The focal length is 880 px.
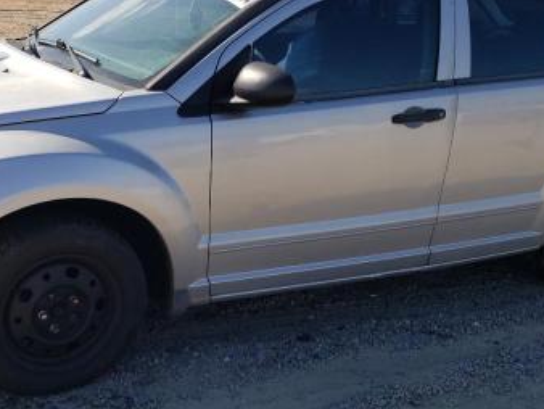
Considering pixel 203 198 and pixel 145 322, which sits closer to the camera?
pixel 203 198

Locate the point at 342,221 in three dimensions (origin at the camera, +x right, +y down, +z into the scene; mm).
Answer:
(330, 80, 4228)

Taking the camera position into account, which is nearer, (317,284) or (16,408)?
(16,408)

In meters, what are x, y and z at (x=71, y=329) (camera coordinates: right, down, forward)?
(-0.84, 0.52, 3.65)

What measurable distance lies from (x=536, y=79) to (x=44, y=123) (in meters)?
2.69

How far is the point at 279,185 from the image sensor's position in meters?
3.98

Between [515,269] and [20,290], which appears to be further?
[515,269]

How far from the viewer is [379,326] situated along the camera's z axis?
4.71 meters

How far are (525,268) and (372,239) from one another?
69.5 inches

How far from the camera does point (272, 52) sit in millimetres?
3986

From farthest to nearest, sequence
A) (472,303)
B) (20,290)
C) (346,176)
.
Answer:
(472,303), (346,176), (20,290)

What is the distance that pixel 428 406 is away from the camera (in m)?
3.97

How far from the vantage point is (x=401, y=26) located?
4385 mm

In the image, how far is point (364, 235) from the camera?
4.33 meters

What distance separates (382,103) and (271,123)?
63cm

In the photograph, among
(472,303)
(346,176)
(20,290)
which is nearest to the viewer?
(20,290)

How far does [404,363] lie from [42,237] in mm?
1906

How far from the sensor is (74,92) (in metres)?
3.69

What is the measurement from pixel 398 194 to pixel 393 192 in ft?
0.11

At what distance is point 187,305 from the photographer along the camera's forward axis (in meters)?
3.95

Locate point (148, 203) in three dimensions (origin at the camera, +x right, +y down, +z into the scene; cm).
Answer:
(-51, 0, 363)

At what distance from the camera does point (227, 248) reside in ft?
12.9

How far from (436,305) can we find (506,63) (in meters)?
1.38
